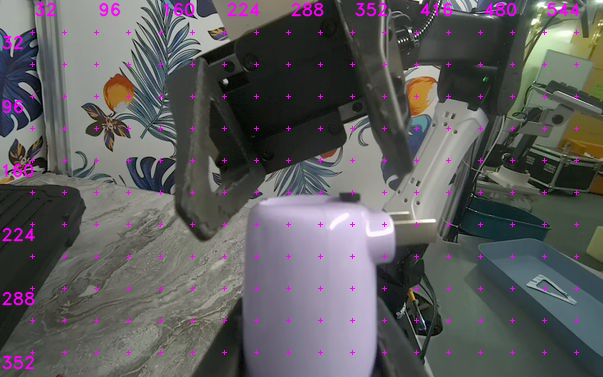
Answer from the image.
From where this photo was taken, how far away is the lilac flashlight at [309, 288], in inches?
Looks like 2.7 in.
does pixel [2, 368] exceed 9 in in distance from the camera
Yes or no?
Yes
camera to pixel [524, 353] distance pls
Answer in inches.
17.8 in, roughly.
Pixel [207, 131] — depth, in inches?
4.5 in from the camera.
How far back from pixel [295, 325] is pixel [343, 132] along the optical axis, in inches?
Pixel [343, 132] is 3.7 in farther back.
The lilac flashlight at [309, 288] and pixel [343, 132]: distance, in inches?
~4.4 in
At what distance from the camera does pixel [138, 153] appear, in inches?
Its depth is about 29.3 in.
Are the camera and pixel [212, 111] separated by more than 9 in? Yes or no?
No
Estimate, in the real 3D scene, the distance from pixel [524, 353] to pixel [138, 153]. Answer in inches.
Roughly 35.4 in in a straight line.
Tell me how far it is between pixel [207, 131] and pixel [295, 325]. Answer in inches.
That's roughly 3.1 in.
